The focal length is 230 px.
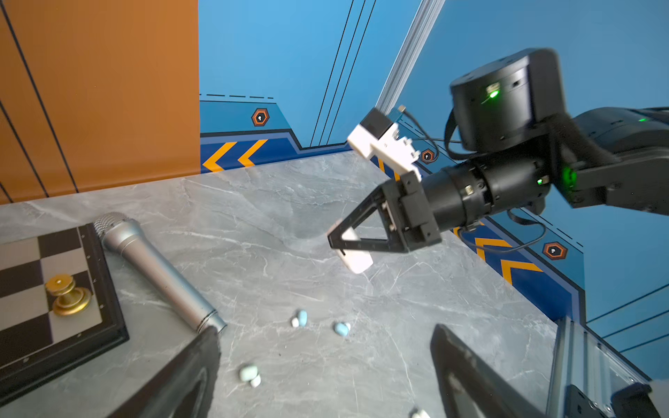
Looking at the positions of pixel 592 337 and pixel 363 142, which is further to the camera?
pixel 592 337

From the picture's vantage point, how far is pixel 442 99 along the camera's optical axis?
70.1 cm

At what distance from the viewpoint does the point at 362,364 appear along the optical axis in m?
0.35

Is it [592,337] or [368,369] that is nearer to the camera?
[368,369]

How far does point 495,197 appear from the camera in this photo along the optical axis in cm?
21.4

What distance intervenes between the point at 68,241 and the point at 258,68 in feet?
1.33

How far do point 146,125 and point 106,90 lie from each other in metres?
0.07

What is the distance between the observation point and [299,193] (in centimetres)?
58.3

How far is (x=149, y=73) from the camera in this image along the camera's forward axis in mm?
376

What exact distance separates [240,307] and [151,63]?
381 mm

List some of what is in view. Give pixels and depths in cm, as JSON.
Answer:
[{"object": "white pebble-shaped plastic case", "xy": [356, 258], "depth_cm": 24.8}]

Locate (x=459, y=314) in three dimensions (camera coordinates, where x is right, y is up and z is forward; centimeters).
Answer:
(27.6, -21.1, 48.3)

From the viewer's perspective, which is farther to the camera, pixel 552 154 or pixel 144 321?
pixel 144 321

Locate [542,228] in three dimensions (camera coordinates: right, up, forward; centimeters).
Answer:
(54.9, -5.6, 59.4)

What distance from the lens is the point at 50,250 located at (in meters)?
0.29

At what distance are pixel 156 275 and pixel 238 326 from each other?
12.7 centimetres

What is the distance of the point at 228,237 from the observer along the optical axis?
0.43m

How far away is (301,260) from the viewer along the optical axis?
0.45 meters
